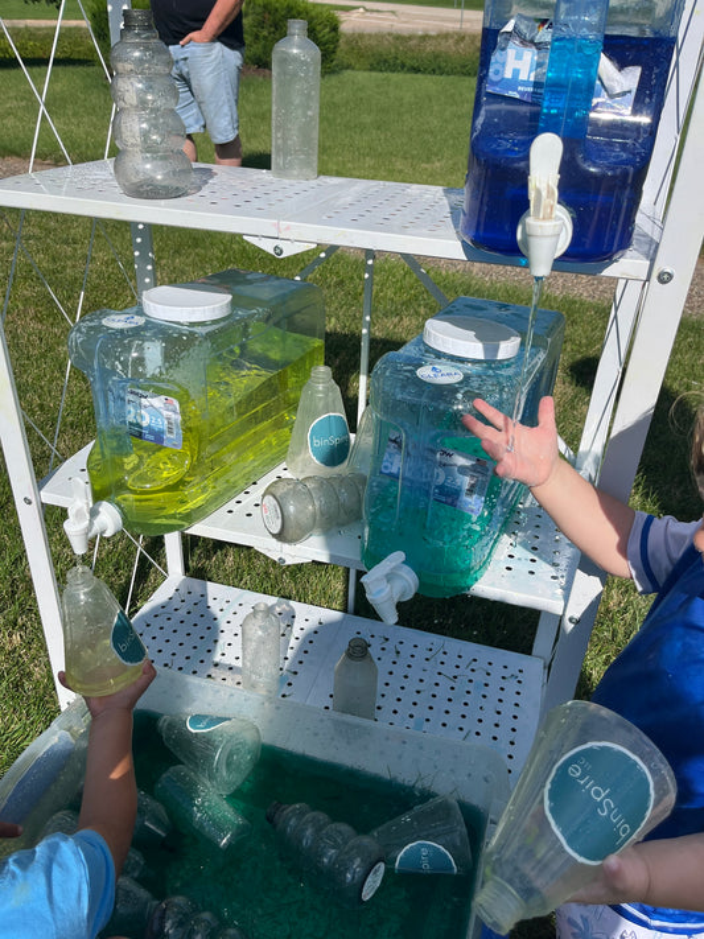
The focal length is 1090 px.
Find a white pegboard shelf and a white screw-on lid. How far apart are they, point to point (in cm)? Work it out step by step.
White pegboard shelf: at (505, 579), depth ≈ 120.0 cm
White screw-on lid: at (470, 337), depth ≈ 116.0 cm
Difference in the image plane ≈ 26.5 cm
Depth difference = 120.0 - 116.0 = 4.0 cm
Straight-line distance = sqrt(difference in the image plane^2 + depth difference^2) = sqrt(26.5^2 + 4.0^2) = 26.8 cm
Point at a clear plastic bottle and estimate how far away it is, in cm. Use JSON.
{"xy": [147, 114], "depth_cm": 125.1}
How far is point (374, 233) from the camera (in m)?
1.059
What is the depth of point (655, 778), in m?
0.948
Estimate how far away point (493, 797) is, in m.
1.196
